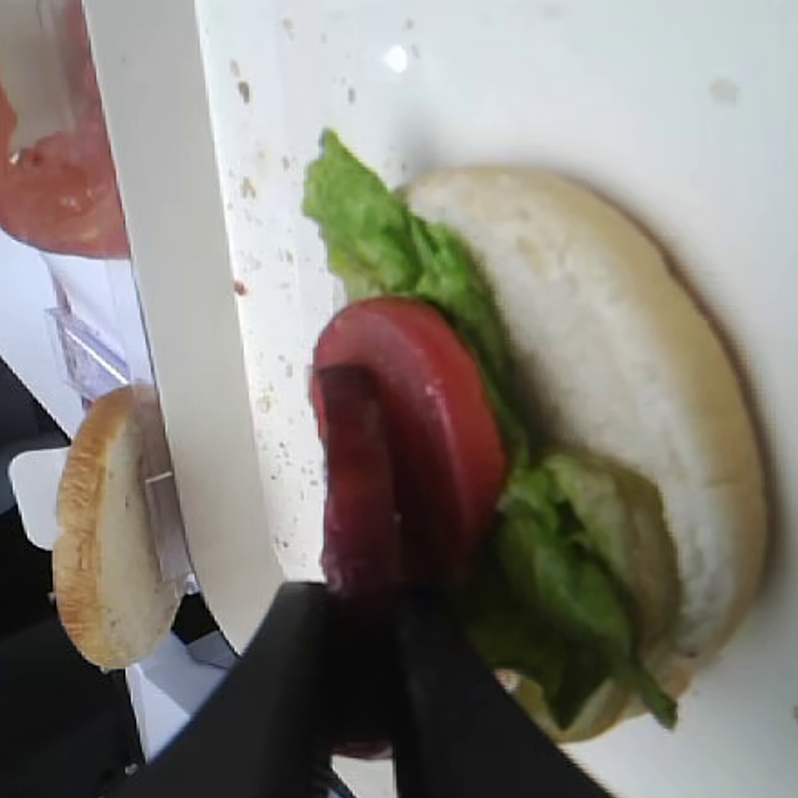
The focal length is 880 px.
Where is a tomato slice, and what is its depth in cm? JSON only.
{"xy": [435, 428], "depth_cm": 12.1}
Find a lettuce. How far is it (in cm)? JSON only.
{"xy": [549, 544], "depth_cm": 12.0}
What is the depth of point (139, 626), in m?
0.266
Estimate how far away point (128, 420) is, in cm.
25.6
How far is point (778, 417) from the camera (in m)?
0.114
